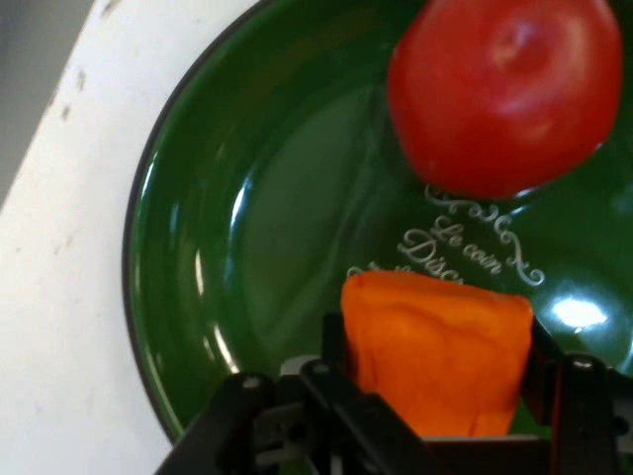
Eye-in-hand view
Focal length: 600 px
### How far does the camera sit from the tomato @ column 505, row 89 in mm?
About 168mm

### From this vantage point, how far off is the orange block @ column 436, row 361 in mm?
About 153mm

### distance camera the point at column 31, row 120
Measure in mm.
About 276mm

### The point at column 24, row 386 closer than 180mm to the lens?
No

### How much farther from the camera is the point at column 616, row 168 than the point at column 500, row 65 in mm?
About 48mm

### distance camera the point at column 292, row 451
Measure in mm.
About 130mm

